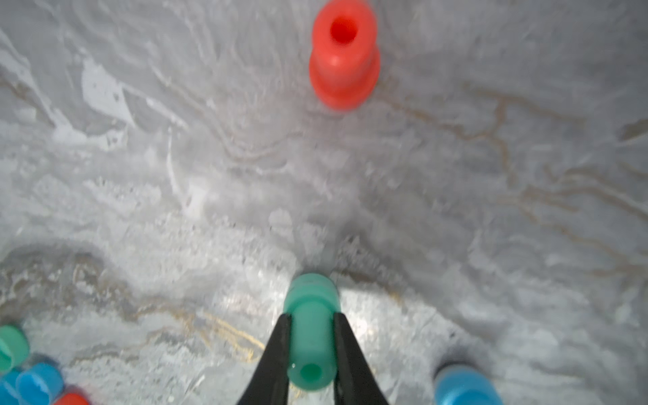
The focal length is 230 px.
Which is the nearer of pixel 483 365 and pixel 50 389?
pixel 483 365

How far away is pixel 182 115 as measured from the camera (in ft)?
0.331

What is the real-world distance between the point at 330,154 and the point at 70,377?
7.67 inches

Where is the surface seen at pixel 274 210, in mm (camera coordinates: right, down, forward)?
(-18, 5, 102)

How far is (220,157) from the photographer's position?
0.334 feet

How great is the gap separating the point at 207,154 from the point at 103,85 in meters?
0.056

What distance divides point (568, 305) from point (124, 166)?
0.202 metres

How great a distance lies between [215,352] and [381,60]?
15.0 centimetres

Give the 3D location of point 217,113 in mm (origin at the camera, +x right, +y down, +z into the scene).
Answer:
(-42, -34, 99)

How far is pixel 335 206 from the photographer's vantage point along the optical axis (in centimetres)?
9.8

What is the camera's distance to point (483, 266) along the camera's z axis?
0.094 m

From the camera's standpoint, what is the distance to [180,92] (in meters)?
0.099

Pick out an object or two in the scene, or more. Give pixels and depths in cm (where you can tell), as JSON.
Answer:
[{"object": "green cap", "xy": [10, 345]}, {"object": "green stamp", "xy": [311, 336], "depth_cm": 7.8}]

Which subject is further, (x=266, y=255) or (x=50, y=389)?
(x=50, y=389)

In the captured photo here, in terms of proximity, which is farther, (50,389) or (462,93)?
(50,389)

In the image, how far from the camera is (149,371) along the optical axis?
12.6 centimetres

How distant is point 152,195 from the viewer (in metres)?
0.109

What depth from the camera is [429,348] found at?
10.1 centimetres
